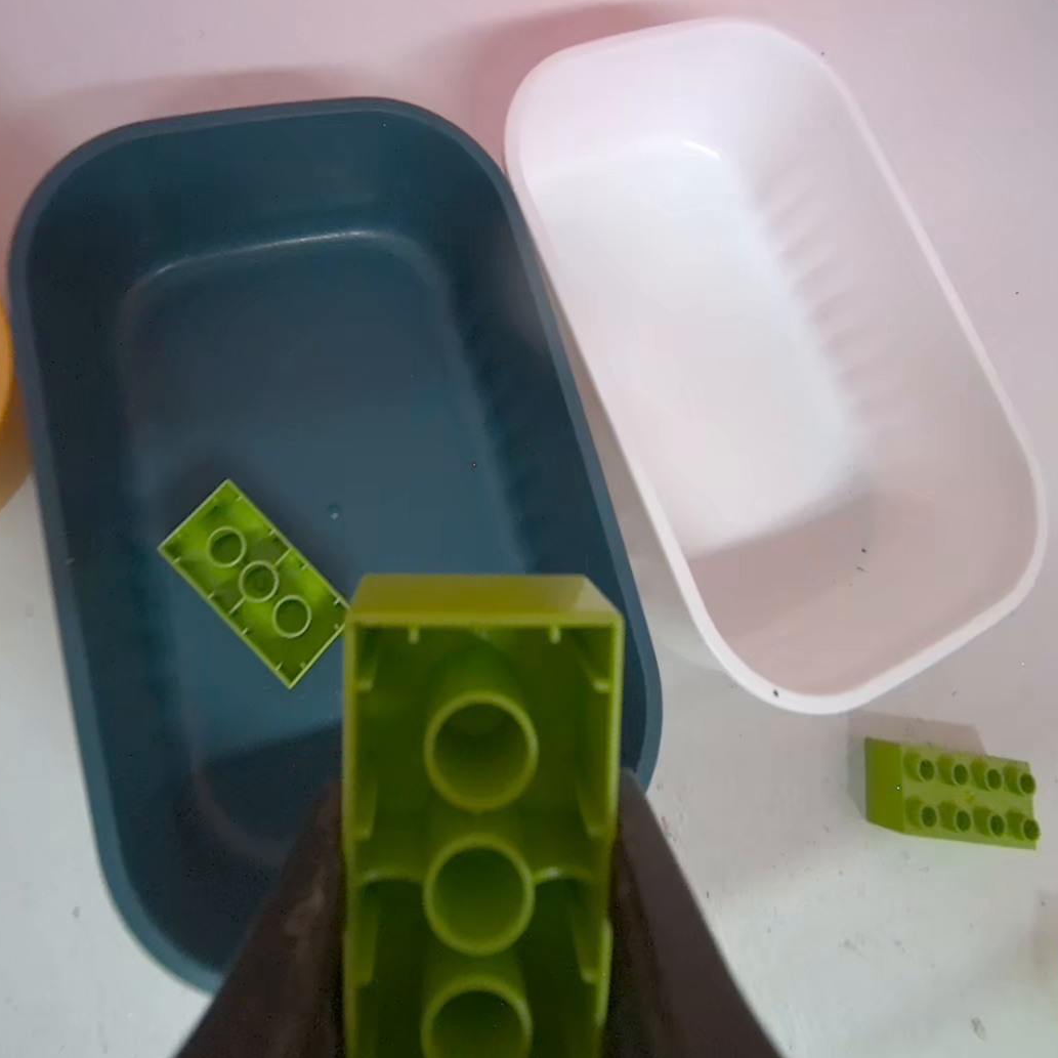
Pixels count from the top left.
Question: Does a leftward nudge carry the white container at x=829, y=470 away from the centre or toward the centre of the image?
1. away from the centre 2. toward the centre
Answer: 2

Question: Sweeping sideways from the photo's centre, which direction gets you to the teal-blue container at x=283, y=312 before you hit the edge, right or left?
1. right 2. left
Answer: 2

